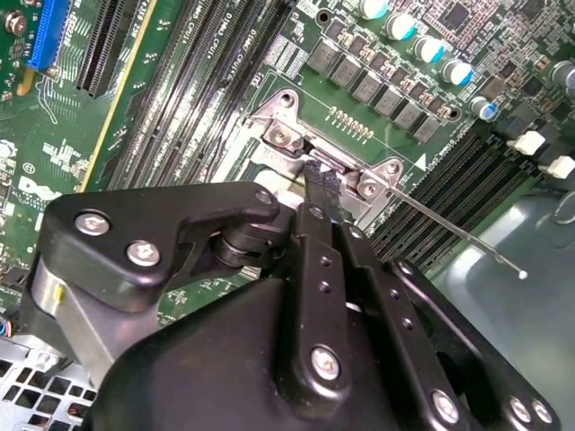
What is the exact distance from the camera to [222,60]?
13.4 centimetres

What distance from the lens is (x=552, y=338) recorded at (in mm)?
133

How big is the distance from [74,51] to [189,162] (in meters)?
0.06

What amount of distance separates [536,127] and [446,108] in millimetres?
37

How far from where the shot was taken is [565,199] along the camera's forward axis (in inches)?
5.87

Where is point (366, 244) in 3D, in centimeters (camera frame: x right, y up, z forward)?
(2.7, -1.1, 12.2)

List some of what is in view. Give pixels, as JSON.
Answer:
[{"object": "thin wire locking lever", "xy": [462, 231]}]

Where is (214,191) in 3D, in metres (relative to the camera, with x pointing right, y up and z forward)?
(-0.021, 0.006, 0.104)

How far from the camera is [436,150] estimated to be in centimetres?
15.5

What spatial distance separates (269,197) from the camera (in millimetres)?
117

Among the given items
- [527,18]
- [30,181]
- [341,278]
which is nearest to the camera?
[341,278]

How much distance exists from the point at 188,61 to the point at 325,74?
0.05m

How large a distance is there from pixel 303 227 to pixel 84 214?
59mm

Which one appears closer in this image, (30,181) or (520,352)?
(520,352)

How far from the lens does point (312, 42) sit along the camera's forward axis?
13.1 centimetres

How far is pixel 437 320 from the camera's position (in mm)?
104

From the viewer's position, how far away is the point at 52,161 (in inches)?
6.20

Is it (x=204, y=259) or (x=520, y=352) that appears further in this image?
(x=520, y=352)
